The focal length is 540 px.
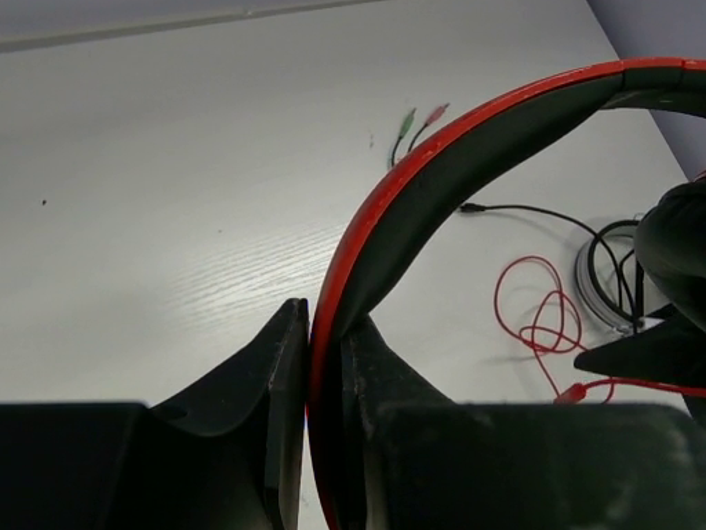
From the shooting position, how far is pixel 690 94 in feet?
0.42

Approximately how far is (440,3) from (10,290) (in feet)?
2.04

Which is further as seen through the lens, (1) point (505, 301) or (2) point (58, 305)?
(1) point (505, 301)

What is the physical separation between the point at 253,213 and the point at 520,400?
0.35 m

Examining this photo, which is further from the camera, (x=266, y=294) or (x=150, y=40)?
(x=150, y=40)

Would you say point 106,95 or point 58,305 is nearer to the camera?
point 58,305

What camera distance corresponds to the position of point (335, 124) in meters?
0.62

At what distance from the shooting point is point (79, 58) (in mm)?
543

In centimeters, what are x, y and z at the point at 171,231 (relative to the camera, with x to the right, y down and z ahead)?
(-17.7, -3.3, 52.3)

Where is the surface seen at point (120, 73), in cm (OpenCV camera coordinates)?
(-24.3, -20.0, 55.3)

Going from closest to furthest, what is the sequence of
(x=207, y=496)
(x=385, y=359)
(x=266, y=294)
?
(x=207, y=496) < (x=385, y=359) < (x=266, y=294)

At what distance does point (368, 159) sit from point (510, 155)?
50.1 cm

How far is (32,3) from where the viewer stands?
0.50 m

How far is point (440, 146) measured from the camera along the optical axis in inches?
4.72

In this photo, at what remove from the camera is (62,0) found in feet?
1.69

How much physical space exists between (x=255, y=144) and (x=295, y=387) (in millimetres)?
512

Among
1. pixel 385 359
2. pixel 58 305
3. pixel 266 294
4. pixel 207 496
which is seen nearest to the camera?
pixel 207 496

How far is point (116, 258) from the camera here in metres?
0.50

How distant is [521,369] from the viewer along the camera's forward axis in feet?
1.96

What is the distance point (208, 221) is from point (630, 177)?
1.861ft

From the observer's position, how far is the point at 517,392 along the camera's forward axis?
59.0 centimetres

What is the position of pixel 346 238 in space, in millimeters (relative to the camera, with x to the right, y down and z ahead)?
(-1, -6, 122)

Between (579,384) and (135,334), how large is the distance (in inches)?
18.51
